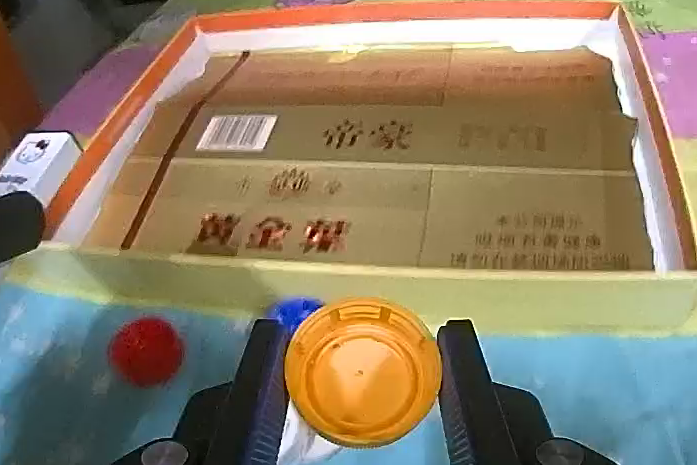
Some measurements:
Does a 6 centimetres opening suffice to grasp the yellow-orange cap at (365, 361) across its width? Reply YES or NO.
YES.
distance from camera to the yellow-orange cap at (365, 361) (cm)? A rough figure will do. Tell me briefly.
The yellow-orange cap at (365, 361) lies at roughly 12 centimetres from the camera.
